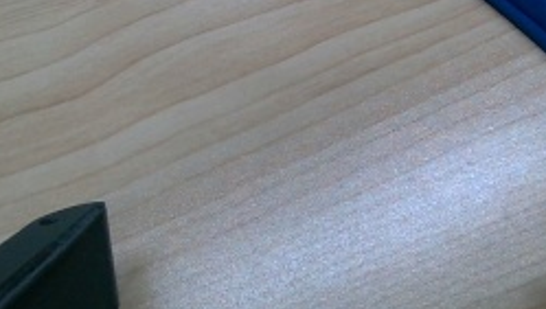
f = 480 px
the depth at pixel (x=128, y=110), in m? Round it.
0.12 metres
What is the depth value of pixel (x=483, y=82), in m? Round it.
0.12 metres
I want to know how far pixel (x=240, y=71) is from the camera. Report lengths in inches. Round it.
5 inches
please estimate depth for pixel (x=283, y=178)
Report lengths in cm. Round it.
11 centimetres
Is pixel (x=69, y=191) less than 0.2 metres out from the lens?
yes
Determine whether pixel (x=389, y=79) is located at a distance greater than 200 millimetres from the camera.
no
